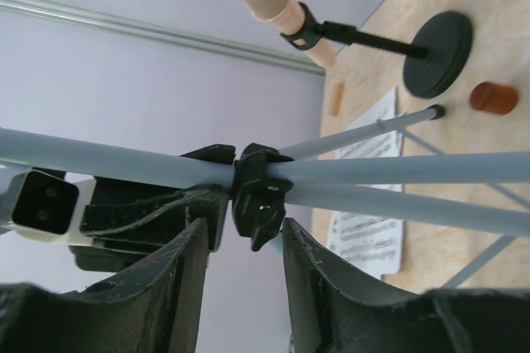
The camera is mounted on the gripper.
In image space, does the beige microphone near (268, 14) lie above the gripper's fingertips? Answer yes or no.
yes
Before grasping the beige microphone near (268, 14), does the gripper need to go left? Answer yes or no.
no
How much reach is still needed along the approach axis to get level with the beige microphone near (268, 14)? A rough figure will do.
~0.26 metres
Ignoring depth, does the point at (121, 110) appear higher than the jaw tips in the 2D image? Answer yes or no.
yes
